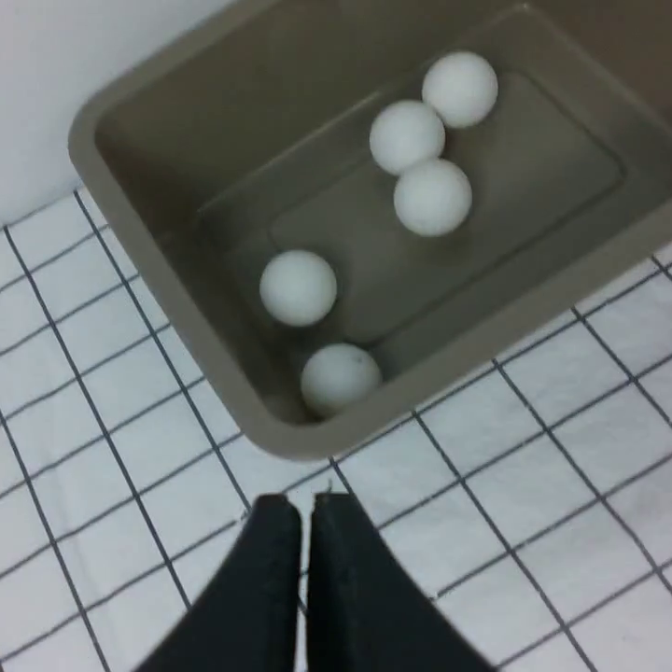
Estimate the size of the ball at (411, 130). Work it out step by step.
Actual size ≈ 3.9 cm
Opposite edges: (371, 150), (439, 118)
Size in pixels = √((439 − 371)² + (150 − 118)²) = 75 px
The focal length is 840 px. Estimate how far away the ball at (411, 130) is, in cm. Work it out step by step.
Distance from the camera = focal length × actual size ÷ size in pixels = 840 × 3.9 ÷ 75 = 43.7 cm
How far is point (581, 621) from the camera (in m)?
0.365
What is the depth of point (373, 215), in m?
0.454
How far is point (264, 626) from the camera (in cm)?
8.1
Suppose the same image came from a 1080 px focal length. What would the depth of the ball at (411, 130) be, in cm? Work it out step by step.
Distance from the camera = focal length × actual size ÷ size in pixels = 1080 × 3.9 ÷ 75 = 56.2 cm
